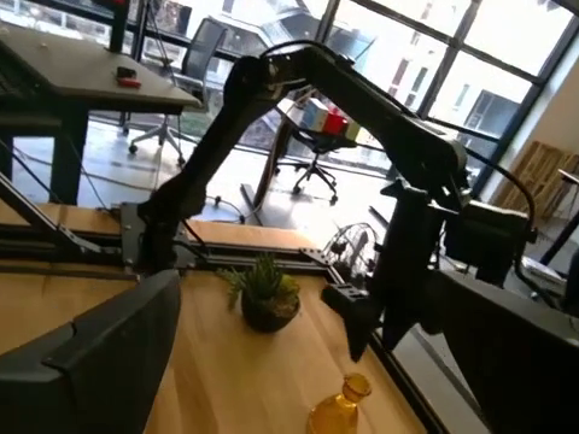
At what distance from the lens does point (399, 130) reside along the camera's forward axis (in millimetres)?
427

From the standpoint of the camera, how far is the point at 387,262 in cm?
44.6

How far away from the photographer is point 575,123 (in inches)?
195.42

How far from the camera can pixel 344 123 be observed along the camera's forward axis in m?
2.521

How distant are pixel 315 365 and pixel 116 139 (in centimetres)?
326.9

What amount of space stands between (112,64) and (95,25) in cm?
240.1

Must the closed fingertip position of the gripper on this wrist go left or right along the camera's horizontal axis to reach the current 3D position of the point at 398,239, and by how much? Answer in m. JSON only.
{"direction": "right", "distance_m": 0.114}

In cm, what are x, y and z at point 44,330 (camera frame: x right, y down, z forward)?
(-32.9, 15.3, 50.9)

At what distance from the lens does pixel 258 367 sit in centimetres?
58.9

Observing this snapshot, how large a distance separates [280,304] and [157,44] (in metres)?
3.430

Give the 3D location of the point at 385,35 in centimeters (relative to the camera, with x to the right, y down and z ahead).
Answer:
(99.2, -188.4, 407.0)

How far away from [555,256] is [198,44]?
12.369 feet

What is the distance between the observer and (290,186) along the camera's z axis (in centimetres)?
365.8

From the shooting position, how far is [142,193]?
270.4 cm

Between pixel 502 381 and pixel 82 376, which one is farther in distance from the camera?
pixel 502 381

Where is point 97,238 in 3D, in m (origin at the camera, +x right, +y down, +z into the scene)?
(-0.349, 0.038, 0.696)

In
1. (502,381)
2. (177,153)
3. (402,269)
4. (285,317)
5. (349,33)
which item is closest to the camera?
(502,381)

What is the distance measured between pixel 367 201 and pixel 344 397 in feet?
11.807

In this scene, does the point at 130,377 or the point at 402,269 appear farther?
the point at 402,269

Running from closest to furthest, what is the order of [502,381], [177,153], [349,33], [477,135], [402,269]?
[502,381] → [402,269] → [177,153] → [349,33] → [477,135]

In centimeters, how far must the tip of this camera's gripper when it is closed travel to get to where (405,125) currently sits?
35.5

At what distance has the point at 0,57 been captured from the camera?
1.099 metres

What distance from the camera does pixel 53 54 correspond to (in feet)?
3.762

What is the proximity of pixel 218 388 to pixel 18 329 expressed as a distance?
27.5 centimetres

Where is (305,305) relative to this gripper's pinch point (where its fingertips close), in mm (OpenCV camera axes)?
(24, 154, 652)

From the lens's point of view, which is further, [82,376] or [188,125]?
[188,125]

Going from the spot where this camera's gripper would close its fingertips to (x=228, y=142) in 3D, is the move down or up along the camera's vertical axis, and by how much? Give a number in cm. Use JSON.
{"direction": "up", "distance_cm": 12.8}
